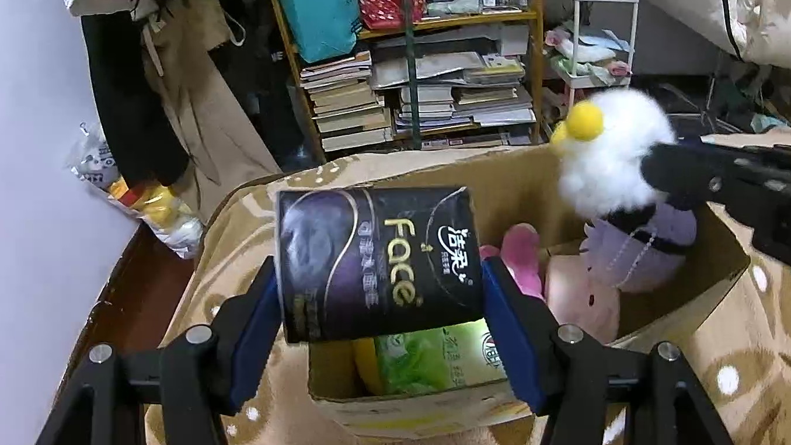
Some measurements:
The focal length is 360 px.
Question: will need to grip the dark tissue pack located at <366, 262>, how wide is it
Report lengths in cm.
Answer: 4.4

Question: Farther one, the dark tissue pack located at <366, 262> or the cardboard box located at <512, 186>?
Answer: cardboard box

